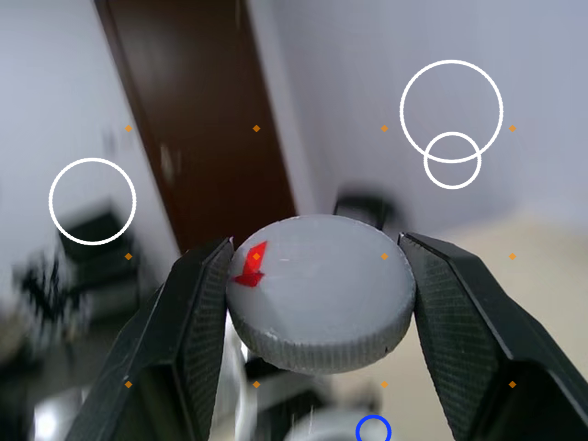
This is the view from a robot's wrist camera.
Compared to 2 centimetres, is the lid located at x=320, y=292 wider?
yes
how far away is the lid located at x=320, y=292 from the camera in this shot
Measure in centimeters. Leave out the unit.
9
